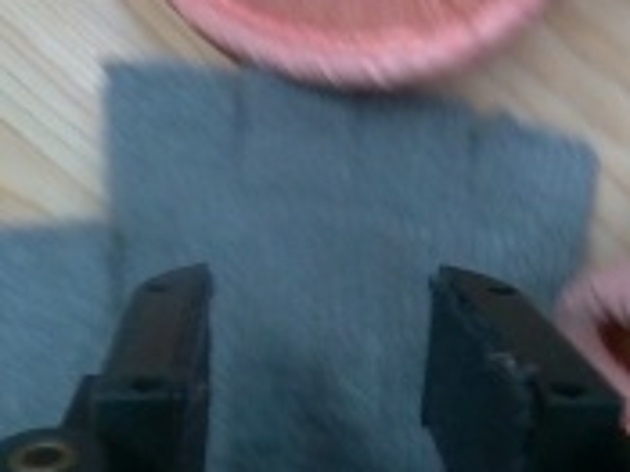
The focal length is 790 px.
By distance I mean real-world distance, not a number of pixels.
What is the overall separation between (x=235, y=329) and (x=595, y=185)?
77 mm

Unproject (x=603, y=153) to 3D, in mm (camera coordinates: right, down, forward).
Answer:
(58, -16, 166)

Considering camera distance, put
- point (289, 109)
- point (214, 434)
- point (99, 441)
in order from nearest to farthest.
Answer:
1. point (99, 441)
2. point (214, 434)
3. point (289, 109)

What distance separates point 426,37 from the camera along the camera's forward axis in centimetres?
13.4

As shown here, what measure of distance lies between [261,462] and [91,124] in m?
0.07

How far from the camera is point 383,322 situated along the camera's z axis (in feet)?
0.45

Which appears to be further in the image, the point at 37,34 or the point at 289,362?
the point at 37,34

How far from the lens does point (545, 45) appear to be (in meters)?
0.18

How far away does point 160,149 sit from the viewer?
148 millimetres

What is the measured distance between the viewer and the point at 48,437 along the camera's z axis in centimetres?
6.9

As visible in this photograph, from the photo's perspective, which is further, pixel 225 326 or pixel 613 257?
pixel 613 257

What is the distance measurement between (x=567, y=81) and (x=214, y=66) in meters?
0.07

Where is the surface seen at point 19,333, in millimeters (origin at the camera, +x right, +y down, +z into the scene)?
(-50, 16, 128)

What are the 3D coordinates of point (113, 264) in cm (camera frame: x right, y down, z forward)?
(-3.4, 0.5, 13.0)

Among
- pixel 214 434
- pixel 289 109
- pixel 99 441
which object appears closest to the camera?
pixel 99 441

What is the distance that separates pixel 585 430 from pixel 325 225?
0.08m

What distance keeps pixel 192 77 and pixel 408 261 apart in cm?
5.5

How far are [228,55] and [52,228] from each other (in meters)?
0.05

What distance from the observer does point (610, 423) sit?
0.07 meters

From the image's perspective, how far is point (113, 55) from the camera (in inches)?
6.40

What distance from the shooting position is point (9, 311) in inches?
5.17

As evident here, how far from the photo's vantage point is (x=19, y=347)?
0.416 feet

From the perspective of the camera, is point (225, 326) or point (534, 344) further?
point (225, 326)
